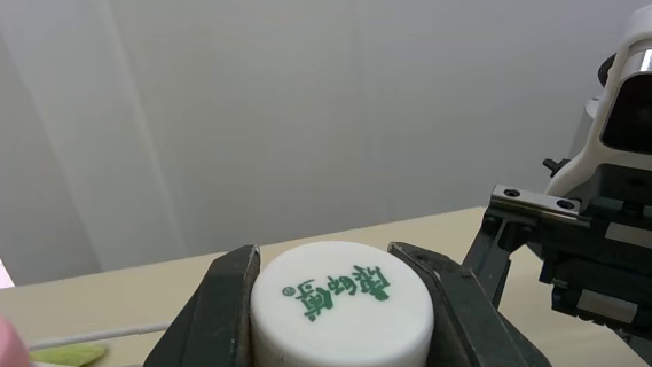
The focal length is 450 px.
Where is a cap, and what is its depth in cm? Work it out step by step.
Pixel: (343, 314)
Opposite edges: (252, 339), (430, 339)
Size in the image = 430 - 252 = 178 px
True size ≈ 2.8 cm
Depth = focal length × true size / size in the image = 450 × 2.8 / 178 = 7.1 cm
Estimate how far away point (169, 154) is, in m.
0.82
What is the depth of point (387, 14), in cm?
74.0
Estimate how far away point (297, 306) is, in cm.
7.4
